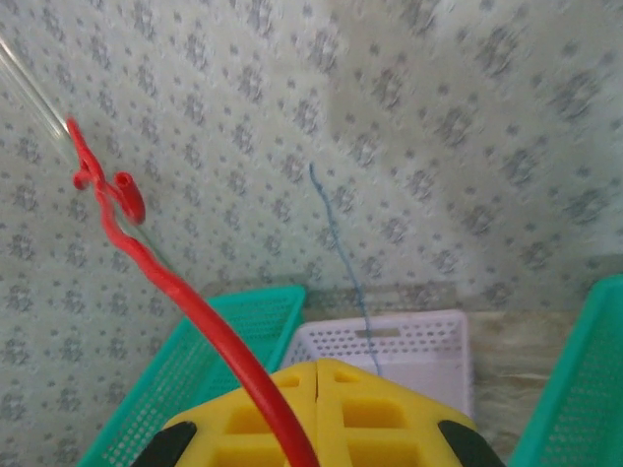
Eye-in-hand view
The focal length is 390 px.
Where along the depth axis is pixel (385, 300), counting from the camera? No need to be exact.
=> 26 in
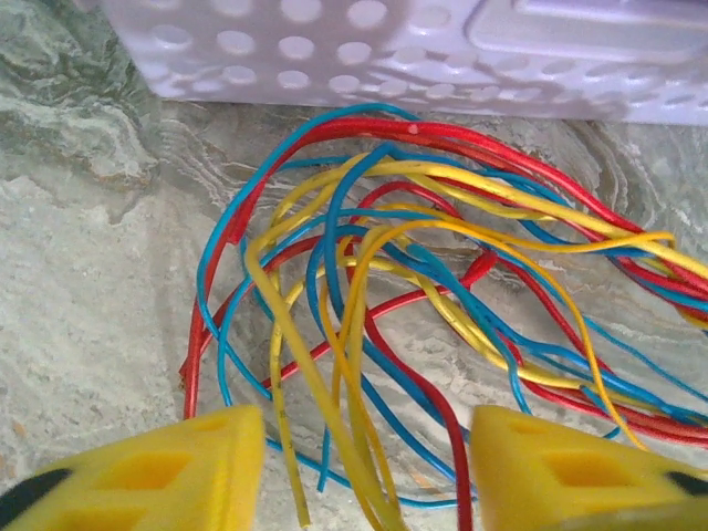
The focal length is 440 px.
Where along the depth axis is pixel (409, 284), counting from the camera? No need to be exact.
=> 6 in
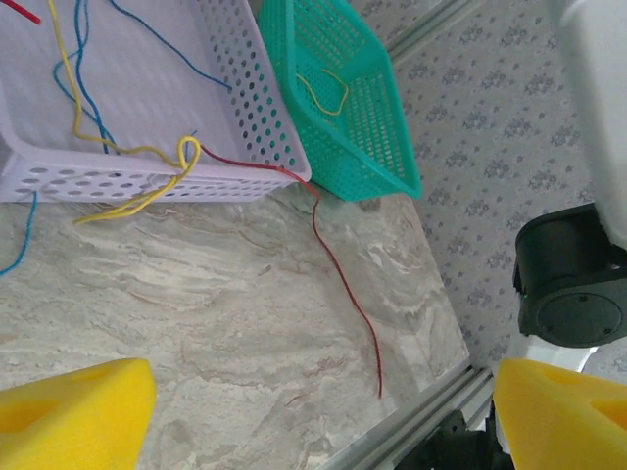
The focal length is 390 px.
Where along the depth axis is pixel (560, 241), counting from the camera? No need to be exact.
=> 11 in
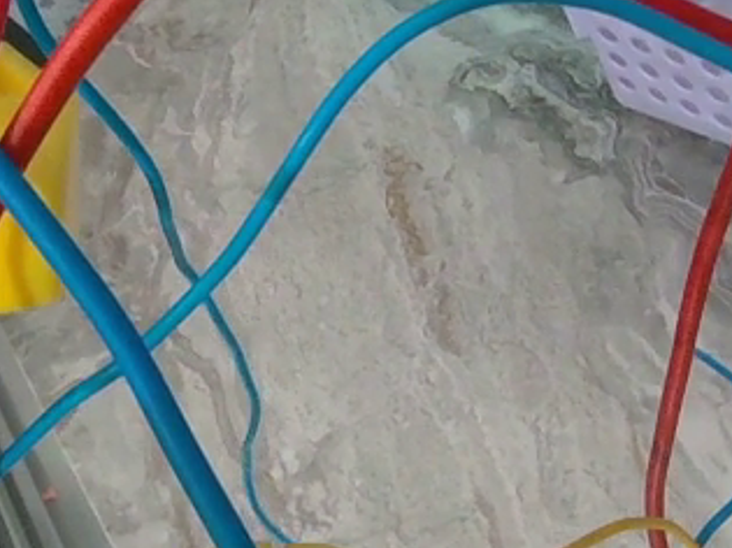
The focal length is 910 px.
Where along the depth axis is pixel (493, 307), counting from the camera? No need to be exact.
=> 15 in
